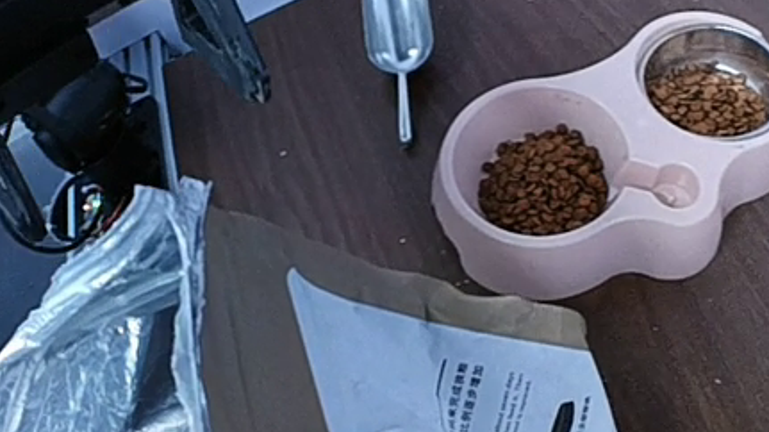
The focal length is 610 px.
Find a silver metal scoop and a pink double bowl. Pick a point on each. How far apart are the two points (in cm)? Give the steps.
Silver metal scoop: at (396, 25), depth ~ 49.7 cm
Pink double bowl: at (664, 245), depth ~ 33.9 cm
Gap in the image plane ~ 23.2 cm
Depth gap = 49.7 - 33.9 = 15.8 cm
Distance = sqrt(gap in the image plane**2 + depth gap**2) = sqrt(23.2**2 + 15.8**2) = 28.1 cm
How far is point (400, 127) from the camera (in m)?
0.48
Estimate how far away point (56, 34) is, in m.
0.21
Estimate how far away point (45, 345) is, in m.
0.14
